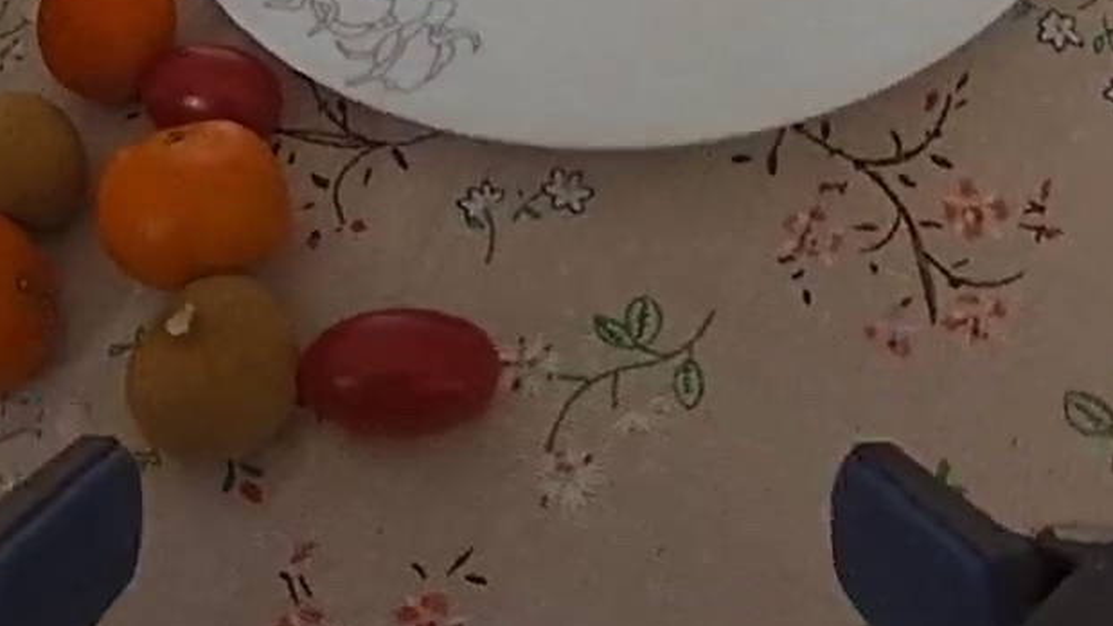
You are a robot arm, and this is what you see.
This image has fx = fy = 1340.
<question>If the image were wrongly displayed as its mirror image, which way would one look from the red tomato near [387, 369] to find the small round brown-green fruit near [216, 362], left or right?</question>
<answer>Right</answer>
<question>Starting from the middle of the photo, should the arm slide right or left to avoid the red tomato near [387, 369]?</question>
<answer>Right</answer>
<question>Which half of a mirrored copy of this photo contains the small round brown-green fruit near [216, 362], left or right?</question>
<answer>Right</answer>
